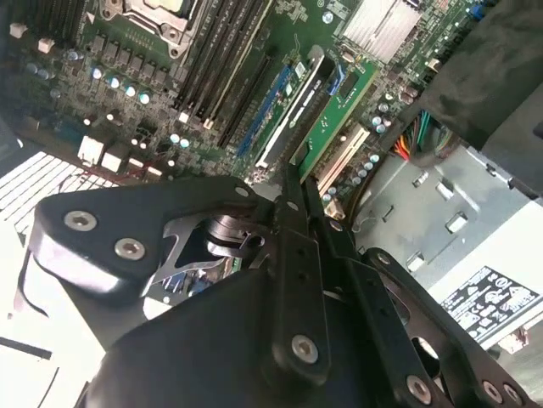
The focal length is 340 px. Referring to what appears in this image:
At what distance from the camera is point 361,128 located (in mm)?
290

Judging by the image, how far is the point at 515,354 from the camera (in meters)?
0.486

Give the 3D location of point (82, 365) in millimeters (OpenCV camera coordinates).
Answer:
(-38, 33, 68)

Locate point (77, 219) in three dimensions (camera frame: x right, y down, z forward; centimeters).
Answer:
(-4.2, 0.4, 7.3)

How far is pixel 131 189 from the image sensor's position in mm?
90

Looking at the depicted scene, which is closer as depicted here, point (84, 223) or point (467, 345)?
point (84, 223)

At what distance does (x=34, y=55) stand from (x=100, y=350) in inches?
11.86

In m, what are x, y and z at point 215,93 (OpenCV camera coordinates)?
(-0.046, -0.092, 0.286)

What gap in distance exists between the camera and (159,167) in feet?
1.041

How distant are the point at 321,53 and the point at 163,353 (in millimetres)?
206

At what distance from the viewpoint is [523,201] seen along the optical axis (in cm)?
18.0

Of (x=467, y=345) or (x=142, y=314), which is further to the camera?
(x=467, y=345)

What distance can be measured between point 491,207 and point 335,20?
0.578 feet

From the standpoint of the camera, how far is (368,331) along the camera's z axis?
78mm

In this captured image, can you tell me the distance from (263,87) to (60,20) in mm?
163

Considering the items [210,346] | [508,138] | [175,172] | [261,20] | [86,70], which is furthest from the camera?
[175,172]

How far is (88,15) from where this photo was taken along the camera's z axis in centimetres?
25.7

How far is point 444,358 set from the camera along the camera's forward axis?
9.5 cm

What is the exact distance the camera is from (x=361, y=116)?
0.300 meters

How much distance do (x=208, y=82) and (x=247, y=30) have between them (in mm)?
53

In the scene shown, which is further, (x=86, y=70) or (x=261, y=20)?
(x=86, y=70)

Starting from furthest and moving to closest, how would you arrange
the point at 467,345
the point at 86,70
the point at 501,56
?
the point at 86,70
the point at 501,56
the point at 467,345

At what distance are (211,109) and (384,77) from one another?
149 mm
